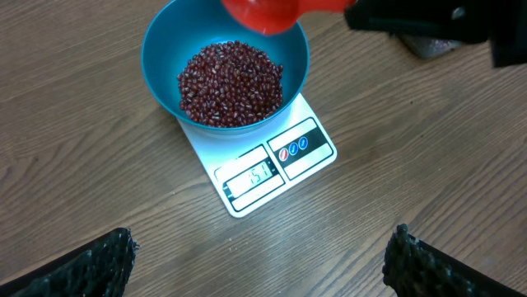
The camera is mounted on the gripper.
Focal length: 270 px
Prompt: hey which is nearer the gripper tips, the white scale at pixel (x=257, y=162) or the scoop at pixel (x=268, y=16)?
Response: The scoop.

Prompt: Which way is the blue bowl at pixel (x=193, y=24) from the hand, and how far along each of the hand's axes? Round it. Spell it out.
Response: Eight centimetres to the left, seven centimetres up, twenty-seven centimetres forward.

